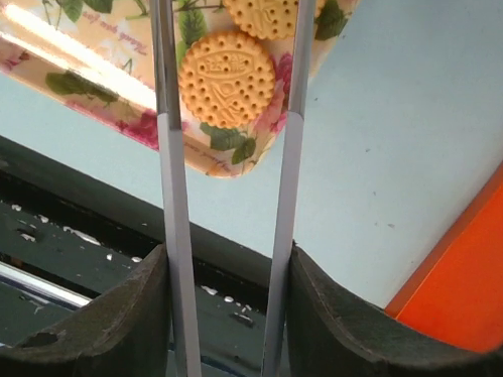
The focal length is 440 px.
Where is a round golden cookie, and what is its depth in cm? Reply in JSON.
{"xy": [226, 68], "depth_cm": 21.2}
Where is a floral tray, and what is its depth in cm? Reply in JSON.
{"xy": [47, 20], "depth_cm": 21.4}
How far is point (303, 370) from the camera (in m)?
0.102
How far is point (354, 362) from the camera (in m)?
0.062
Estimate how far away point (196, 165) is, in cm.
23.2
